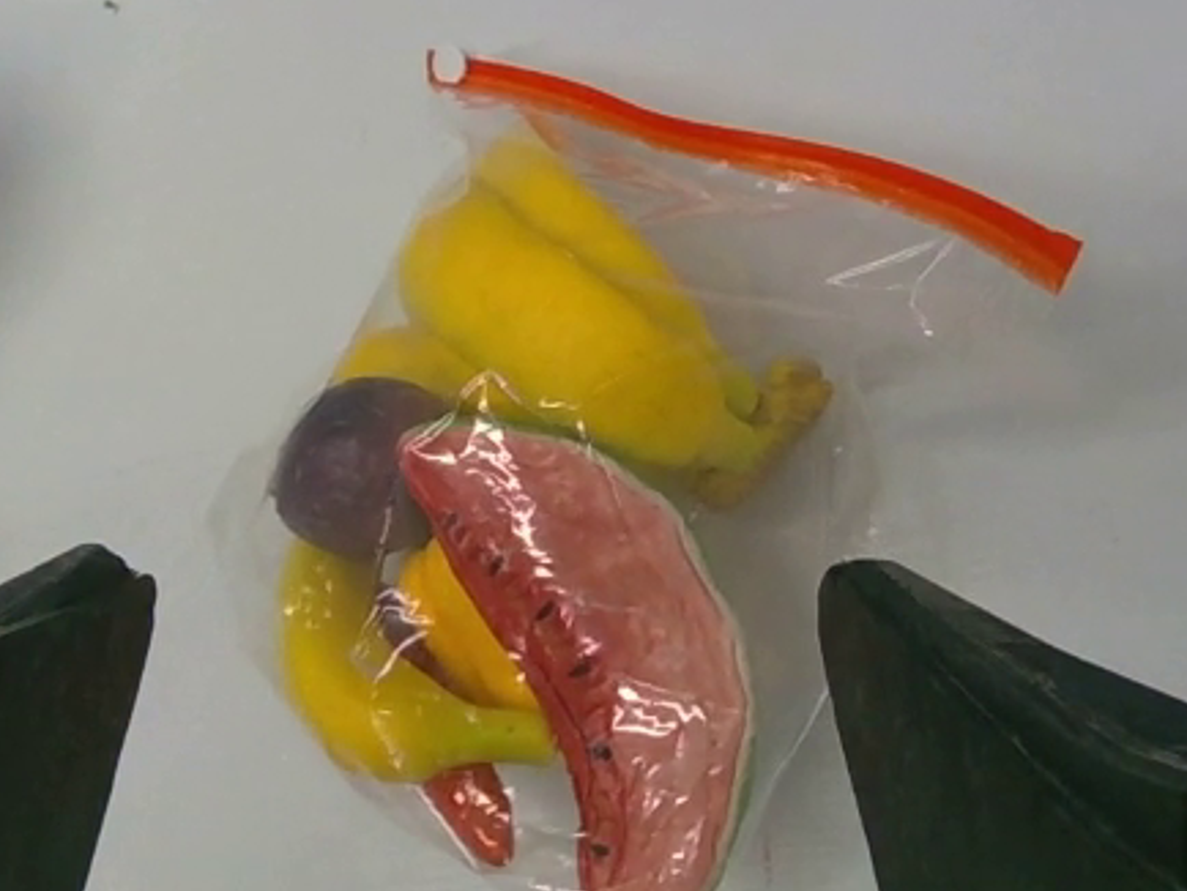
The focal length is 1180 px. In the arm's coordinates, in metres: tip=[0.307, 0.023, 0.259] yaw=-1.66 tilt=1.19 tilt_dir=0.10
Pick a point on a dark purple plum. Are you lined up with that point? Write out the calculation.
Dark purple plum: at (348, 463)
Going straight down, the gripper lands at: (823, 671)
Error right in the picture: about -0.119 m
Error up in the picture: about 0.059 m
Picture right, in the arm's axes = (cos(yaw), sin(yaw)) = (cos(-1.66), sin(-1.66)) = (-0.089, -0.996)
Picture up, in the arm's axes = (-sin(yaw), cos(yaw)) = (0.996, -0.089)
Move = error right * picture right + error up * picture up = -0.119 * (-0.089, -0.996) + 0.059 * (0.996, -0.089) = (0.069, 0.113) m
Goal = tip + move = (0.307, 0.023) + (0.069, 0.113) = (0.376, 0.136) m
Distance to move = sqrt(0.069^2 + 0.113^2) = 0.132 m
Lined up (within 0.02 m)? 0.132 >= 0.02, so no
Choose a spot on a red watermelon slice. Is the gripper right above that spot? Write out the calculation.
Red watermelon slice: at (594, 681)
Going straight down, the gripper lands at: (823, 671)
Error right in the picture: about -0.045 m
Error up in the picture: about -0.006 m
Picture right, in the arm's axes = (cos(yaw), sin(yaw)) = (cos(-1.66), sin(-1.66)) = (-0.089, -0.996)
Picture up, in the arm's axes = (-sin(yaw), cos(yaw)) = (0.996, -0.089)
Move = error right * picture right + error up * picture up = -0.045 * (-0.089, -0.996) + (-0.006) * (0.996, -0.089) = (-0.002, 0.045) m
Goal = tip + move = (0.307, 0.023) + (-0.002, 0.045) = (0.305, 0.068) m
Distance to move = sqrt((-0.002)^2 + 0.045^2) = 0.045 m
Lined up (within 0.02 m)? 0.045 >= 0.02, so no
